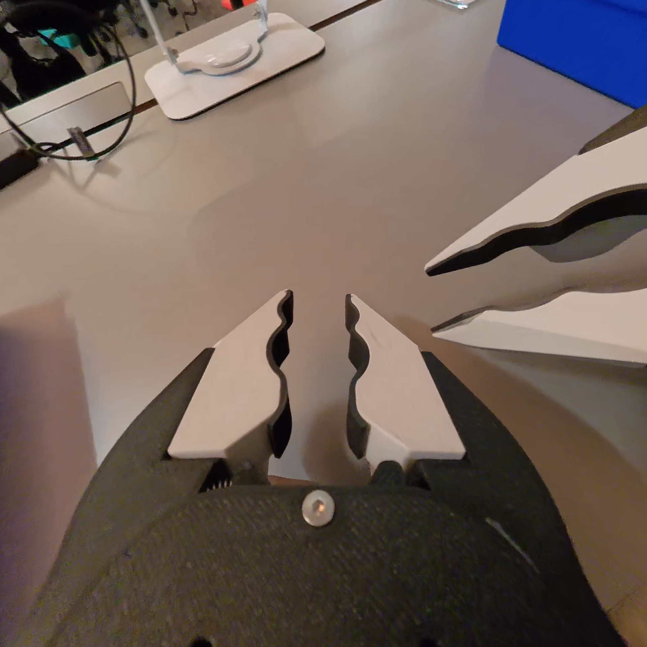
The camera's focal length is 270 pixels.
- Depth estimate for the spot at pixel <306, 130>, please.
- Roughly 286mm
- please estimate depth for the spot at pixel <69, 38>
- Roughly 1702mm
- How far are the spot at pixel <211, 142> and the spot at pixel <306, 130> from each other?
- Roughly 108mm
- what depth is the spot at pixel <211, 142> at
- Roughly 302mm
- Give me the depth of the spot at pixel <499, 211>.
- Roughly 109mm
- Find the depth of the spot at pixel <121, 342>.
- Roughly 210mm
